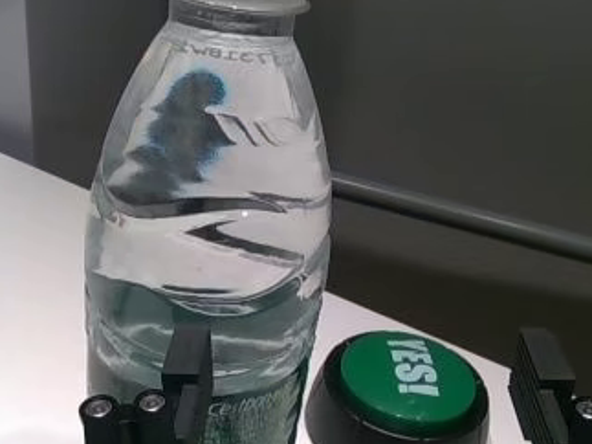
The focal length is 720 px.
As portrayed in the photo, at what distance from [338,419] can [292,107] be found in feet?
0.645

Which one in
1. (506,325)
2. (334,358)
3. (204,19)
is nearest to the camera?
(204,19)

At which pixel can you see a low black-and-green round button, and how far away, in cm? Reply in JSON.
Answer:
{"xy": [398, 406], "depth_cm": 30.5}

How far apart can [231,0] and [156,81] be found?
22 mm

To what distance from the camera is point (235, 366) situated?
6.57 inches

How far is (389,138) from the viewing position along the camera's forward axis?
34.48 inches

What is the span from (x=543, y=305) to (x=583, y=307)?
48 millimetres

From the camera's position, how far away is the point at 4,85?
1.888ft

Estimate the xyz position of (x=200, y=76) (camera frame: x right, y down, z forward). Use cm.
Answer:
(-1.9, -2.8, 14.3)

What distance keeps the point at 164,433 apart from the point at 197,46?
0.076 m

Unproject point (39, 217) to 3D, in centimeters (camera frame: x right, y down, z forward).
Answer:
(-16.9, -0.3, 48.0)

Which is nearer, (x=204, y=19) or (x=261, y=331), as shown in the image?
(x=204, y=19)

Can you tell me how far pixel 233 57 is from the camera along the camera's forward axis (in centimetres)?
14.3

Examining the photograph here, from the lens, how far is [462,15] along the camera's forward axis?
787mm

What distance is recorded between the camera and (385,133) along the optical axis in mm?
874

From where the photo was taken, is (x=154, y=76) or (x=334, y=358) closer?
(x=154, y=76)

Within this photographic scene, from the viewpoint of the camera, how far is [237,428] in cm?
17.7

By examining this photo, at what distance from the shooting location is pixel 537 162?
2.689 ft
